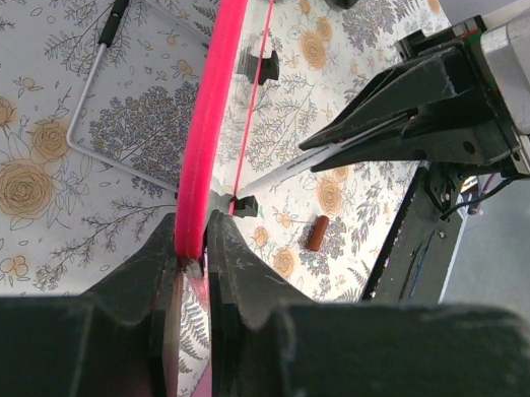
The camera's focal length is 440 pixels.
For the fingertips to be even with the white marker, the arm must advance 11.0 centimeters.
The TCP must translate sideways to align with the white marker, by 7.8 centimeters to the right.
